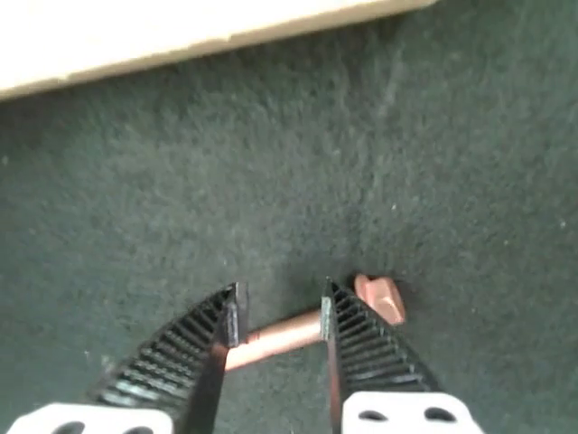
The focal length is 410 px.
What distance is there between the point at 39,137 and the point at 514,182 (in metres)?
0.138

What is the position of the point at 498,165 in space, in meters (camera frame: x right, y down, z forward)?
(0.057, -0.012, 0.108)

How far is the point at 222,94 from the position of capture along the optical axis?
11.2cm

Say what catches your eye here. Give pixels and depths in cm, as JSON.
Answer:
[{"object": "copper bolt", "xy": [276, 335], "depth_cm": 14.3}]

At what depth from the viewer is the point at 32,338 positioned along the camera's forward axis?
0.538ft

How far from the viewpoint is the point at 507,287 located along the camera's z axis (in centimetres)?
12.3

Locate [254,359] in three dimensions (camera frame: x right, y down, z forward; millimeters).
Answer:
(-10, 54, 150)

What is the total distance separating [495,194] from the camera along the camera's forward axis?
0.112 metres

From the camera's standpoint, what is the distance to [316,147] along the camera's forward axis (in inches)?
4.46

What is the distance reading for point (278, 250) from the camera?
12.9 centimetres

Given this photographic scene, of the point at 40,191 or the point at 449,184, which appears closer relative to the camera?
the point at 449,184

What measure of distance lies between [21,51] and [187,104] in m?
0.042

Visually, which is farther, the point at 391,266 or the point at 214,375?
the point at 391,266

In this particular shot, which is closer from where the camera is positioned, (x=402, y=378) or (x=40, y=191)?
(x=402, y=378)

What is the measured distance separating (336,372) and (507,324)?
71 mm

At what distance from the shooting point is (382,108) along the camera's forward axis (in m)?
0.107

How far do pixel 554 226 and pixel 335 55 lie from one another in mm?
76

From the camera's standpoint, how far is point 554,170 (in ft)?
0.350
